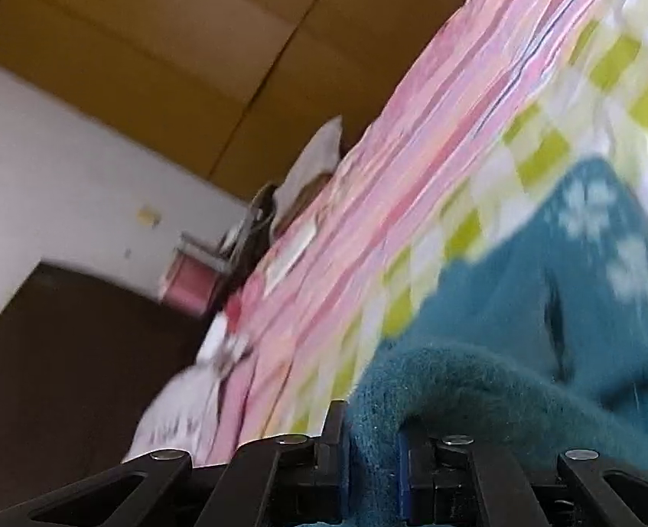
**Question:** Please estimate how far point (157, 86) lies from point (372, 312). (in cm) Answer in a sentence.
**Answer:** The segment joining point (157, 86) and point (372, 312) has a length of 202.6 cm.

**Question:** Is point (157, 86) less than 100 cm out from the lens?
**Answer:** No.

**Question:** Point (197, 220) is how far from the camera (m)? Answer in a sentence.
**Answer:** The estimated depth of point (197, 220) from the camera is 2.362 m.

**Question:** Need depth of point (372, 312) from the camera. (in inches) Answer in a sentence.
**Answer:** The distance between the lens and point (372, 312) is 26.1 in.

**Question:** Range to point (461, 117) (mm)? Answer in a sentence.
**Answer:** The camera is separated from point (461, 117) by 740 mm.

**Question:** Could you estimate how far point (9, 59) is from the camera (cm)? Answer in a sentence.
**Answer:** Point (9, 59) is at a depth of 229.8 cm.

